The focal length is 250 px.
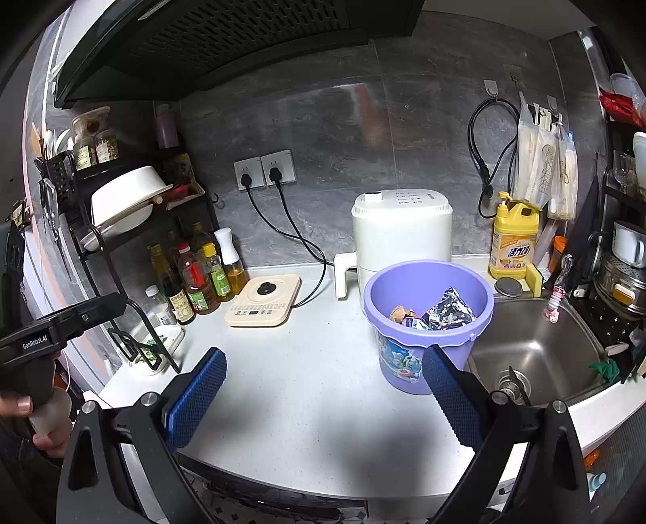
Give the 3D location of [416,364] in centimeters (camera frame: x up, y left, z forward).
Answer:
(-12.0, -12.7, 30.6)

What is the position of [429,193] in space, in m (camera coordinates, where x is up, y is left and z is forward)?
(0.181, -0.231, 0.486)

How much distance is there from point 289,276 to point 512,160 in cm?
73.6

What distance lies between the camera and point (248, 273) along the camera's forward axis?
792mm

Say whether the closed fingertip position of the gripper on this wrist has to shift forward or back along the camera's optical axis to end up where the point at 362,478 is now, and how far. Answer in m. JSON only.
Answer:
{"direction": "forward", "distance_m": 0.122}

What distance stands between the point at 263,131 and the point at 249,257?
0.395 meters

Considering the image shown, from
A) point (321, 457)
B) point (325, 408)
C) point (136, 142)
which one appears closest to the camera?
point (321, 457)

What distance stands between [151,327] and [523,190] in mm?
915

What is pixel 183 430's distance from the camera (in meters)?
0.065

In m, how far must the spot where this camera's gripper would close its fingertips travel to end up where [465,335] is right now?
0.211

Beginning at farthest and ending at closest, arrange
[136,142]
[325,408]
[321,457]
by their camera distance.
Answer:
[136,142], [325,408], [321,457]

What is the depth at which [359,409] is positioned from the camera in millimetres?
358

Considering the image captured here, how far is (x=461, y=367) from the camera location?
1.069 feet

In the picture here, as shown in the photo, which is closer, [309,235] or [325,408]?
[325,408]

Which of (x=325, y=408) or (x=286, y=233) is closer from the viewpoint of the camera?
(x=325, y=408)

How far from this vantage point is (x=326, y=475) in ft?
0.863

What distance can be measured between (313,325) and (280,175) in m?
0.394

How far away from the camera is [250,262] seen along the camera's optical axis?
2.575 feet

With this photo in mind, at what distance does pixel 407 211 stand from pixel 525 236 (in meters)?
0.399

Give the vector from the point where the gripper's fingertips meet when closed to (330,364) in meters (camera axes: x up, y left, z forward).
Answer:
(-0.134, -0.012, 0.328)

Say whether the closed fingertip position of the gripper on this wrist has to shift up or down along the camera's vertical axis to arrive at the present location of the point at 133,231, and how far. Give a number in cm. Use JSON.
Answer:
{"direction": "up", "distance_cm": 13.3}

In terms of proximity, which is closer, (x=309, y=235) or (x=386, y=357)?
(x=386, y=357)

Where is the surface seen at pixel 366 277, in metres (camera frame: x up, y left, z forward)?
(-0.003, -0.087, 0.494)

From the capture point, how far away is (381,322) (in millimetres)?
302

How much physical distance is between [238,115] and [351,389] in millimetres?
717

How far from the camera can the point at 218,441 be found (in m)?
0.322

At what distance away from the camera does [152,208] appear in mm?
456
